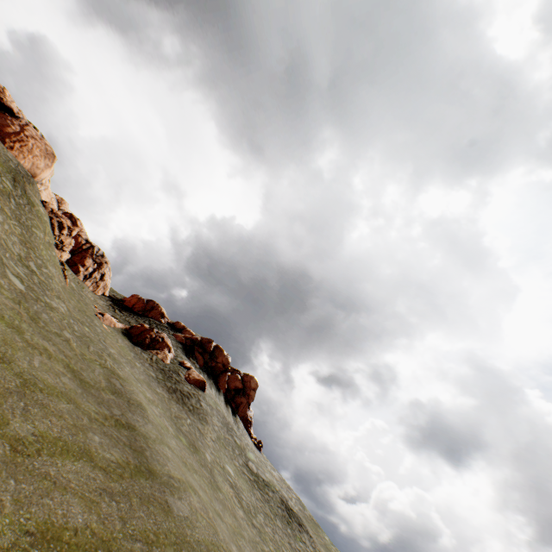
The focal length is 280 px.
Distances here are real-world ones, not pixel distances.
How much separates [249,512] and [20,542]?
18.9m

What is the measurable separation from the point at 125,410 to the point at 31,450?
7.53 m

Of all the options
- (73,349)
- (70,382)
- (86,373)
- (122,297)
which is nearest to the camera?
(70,382)

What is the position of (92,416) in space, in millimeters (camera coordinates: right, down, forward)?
(-7792, 5959, 11734)

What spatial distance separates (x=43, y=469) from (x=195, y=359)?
109 feet

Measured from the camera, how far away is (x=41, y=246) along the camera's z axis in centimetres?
2397

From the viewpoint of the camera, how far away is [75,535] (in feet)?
21.5

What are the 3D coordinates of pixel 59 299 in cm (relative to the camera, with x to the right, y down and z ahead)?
(-1622, 178, 2072)

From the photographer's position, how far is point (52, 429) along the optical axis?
29.4 feet

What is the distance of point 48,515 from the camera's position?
21.2ft

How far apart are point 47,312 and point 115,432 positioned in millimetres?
9629

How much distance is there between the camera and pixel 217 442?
83.5ft

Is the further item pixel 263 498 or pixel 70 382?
pixel 263 498

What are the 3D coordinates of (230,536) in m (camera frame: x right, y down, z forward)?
(-2.17, 12.45, 13.21)

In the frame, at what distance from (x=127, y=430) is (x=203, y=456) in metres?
9.81

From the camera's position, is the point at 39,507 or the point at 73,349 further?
the point at 73,349

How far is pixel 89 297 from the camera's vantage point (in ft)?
112

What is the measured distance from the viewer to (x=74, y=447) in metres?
9.10

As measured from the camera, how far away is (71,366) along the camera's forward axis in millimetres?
14148

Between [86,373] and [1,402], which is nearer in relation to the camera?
[1,402]

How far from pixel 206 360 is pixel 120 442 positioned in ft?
101

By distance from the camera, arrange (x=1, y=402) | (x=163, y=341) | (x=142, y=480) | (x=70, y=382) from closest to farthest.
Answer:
(x=1, y=402) < (x=142, y=480) < (x=70, y=382) < (x=163, y=341)

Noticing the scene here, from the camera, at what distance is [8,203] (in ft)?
70.7
